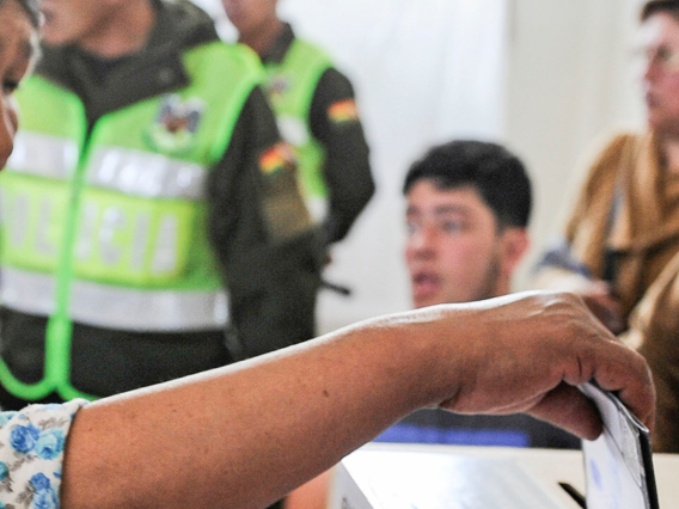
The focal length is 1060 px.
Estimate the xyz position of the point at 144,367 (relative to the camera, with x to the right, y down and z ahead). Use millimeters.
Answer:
(-354, 204, 1896)

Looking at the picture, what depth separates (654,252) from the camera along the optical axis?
228 cm

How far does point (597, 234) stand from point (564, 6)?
226cm

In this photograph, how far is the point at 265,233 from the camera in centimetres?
194

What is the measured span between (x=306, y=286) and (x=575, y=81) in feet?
9.11

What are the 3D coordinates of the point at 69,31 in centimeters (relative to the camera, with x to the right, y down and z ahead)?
(-51, -42, 197)

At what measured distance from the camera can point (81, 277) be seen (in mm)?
1917

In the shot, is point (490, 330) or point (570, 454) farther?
point (570, 454)

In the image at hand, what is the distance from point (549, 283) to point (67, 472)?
1569 millimetres

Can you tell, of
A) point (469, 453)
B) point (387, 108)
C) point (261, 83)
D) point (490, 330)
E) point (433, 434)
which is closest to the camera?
point (490, 330)

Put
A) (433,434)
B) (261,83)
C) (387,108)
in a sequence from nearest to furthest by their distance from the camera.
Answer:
(433,434) → (261,83) → (387,108)

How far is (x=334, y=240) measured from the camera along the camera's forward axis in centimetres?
325

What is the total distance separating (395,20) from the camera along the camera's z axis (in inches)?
156

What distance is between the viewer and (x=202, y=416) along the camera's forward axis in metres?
0.62

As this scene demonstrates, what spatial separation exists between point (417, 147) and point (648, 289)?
1.91 m

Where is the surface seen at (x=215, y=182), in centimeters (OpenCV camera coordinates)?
(-23, -13, 194)

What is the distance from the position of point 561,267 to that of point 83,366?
3.30ft

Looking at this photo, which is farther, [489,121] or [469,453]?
[489,121]

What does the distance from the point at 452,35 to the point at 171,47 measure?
222 centimetres

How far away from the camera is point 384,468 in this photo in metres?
0.88

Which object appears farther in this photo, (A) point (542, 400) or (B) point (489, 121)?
(B) point (489, 121)

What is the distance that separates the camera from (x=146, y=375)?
1.91 meters

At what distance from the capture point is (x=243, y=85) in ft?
6.56
